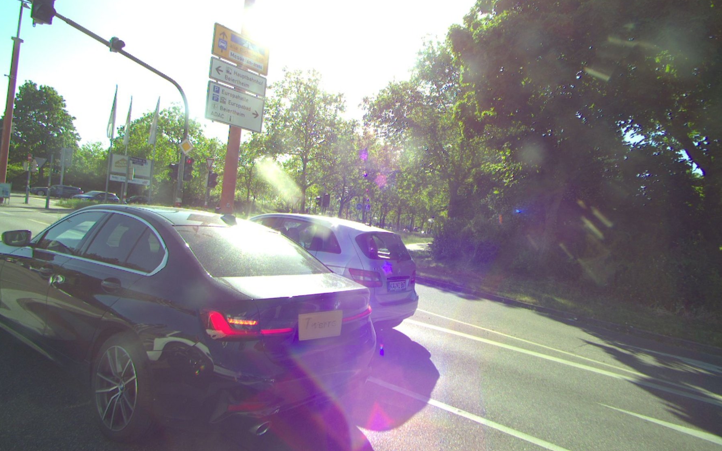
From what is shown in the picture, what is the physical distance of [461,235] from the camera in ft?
56.4

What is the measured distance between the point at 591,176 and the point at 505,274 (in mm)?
4287

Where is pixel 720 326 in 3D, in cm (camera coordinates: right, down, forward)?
(880, 238, 957)

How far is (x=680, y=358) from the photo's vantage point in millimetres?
7097

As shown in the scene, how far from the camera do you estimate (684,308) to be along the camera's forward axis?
1029 cm

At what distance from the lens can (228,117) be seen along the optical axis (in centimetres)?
1302

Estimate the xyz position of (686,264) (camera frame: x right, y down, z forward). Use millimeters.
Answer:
(8922, 1043, 10773)

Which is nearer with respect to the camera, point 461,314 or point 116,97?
point 461,314

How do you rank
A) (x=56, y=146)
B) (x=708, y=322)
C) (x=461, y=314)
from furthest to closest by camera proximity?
1. (x=56, y=146)
2. (x=708, y=322)
3. (x=461, y=314)

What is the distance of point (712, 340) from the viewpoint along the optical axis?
8.24m

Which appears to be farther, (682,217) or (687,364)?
(682,217)

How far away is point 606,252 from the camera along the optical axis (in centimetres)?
1283

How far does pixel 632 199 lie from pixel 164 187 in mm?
77579

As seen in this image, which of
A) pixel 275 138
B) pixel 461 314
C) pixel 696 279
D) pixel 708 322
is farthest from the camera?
pixel 275 138

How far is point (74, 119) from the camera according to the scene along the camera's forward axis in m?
59.4

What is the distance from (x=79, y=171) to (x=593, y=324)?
71903mm

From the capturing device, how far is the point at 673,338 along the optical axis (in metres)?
8.38

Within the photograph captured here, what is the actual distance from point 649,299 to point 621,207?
4.99 meters

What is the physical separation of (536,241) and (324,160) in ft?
80.5

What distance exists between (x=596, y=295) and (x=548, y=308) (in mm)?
2560

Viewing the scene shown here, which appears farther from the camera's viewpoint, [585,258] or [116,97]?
[116,97]

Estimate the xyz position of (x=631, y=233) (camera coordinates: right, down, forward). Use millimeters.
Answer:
(9429, 259, 13733)

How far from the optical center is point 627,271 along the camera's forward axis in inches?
463
